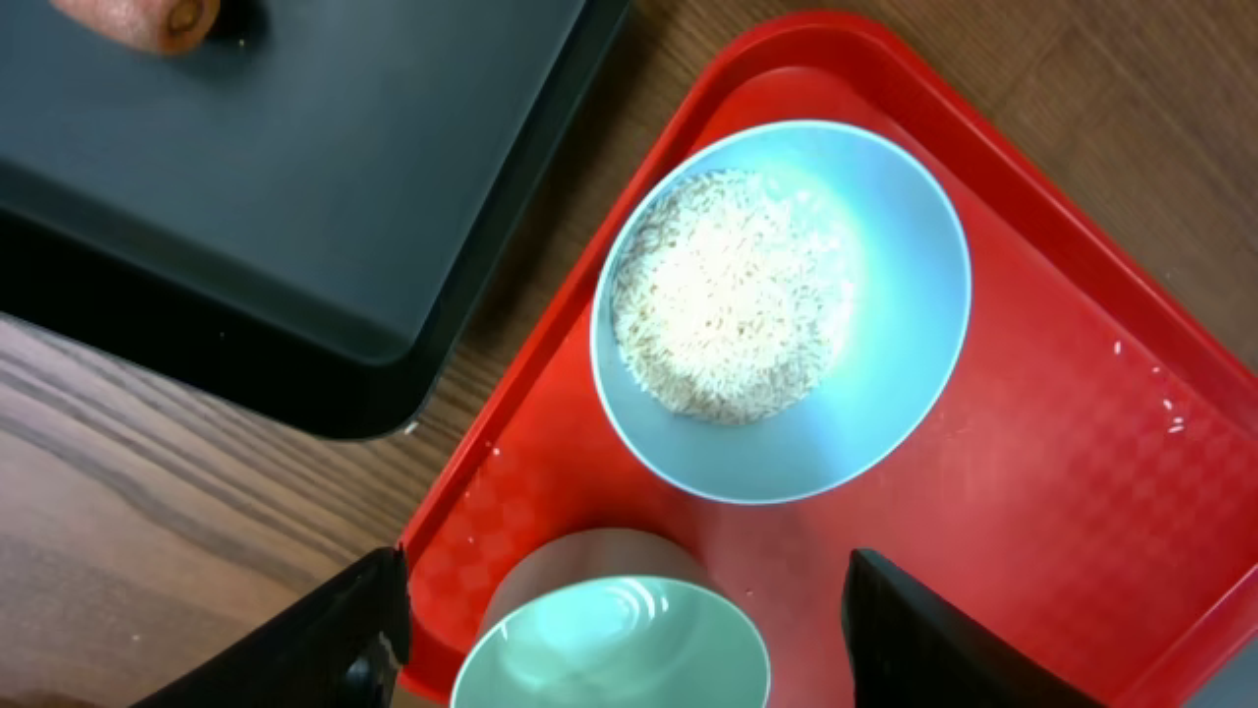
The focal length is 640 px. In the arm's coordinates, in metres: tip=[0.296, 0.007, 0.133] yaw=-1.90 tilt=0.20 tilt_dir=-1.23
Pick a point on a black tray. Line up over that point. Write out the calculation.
Black tray: pixel (268, 185)
Where the gripper would land: (565, 329)
Gap right in the picture ~ -0.091 m
Gap up in the picture ~ 0.048 m
Picture right, in the arm's axes = (cos(yaw), sin(yaw)) = (cos(-1.90), sin(-1.90)) = (-0.323, -0.946)
Picture up, in the arm's axes = (-sin(yaw), cos(yaw)) = (0.946, -0.323)
Move = gap right * picture right + gap up * picture up = -0.091 * (-0.323, -0.946) + 0.048 * (0.946, -0.323) = (0.075, 0.071) m
Target = tip + move = (0.296, 0.007) + (0.075, 0.071) = (0.371, 0.078) m
Distance to move = sqrt(0.075**2 + 0.071**2) = 0.103 m
Already lined up (within 0.02 m)? 0.103 >= 0.02, so no
